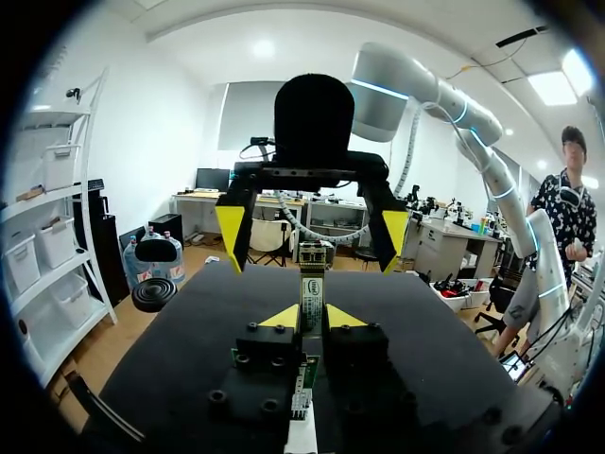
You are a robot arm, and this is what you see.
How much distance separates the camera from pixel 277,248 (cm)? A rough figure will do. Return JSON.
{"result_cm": 176}

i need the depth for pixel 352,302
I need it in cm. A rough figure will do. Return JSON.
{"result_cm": 44}

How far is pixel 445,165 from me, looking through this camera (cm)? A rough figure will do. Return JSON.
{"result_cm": 264}

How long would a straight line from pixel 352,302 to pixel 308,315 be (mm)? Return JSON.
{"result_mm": 369}

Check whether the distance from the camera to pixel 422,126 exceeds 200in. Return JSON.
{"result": false}

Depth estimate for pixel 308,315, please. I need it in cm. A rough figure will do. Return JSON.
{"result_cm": 11}

